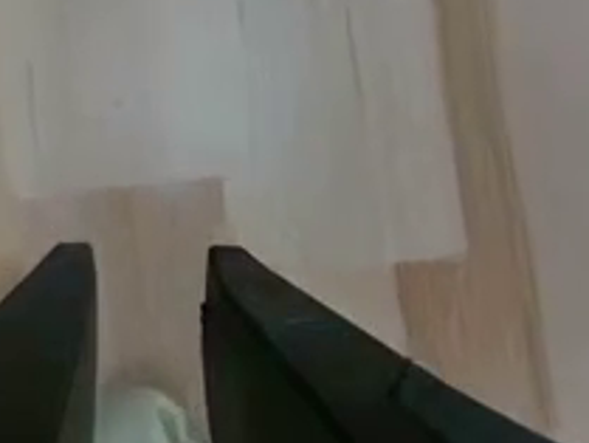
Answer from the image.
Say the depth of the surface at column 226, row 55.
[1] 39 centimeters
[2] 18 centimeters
2

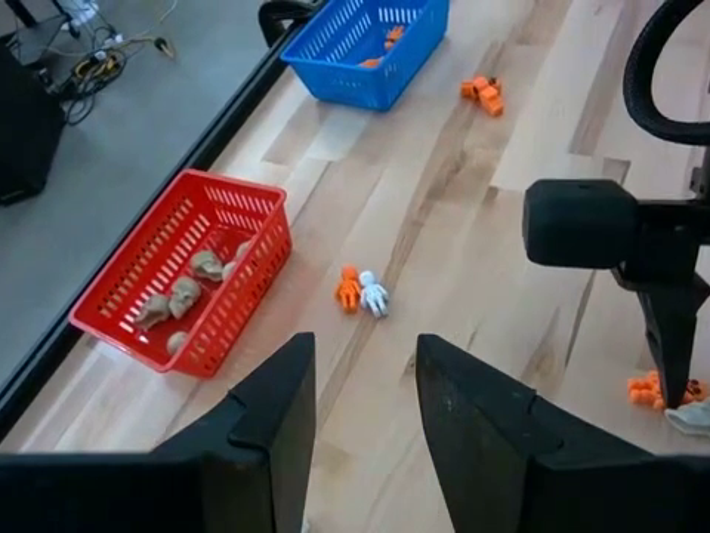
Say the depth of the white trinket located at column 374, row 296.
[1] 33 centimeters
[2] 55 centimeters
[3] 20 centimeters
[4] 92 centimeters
1

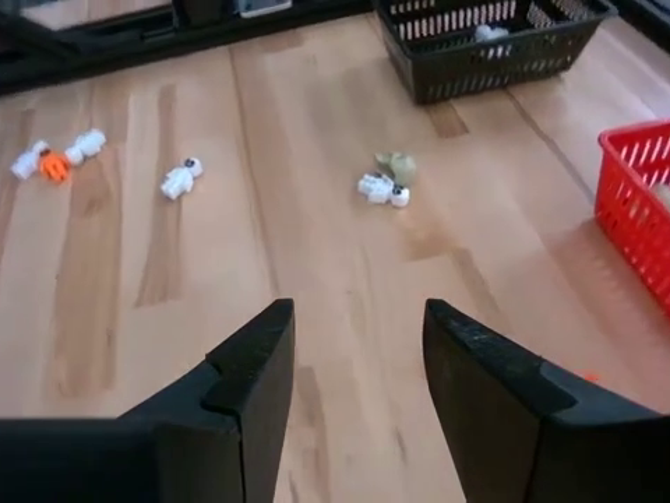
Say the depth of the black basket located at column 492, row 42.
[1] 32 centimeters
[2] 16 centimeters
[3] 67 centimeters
1

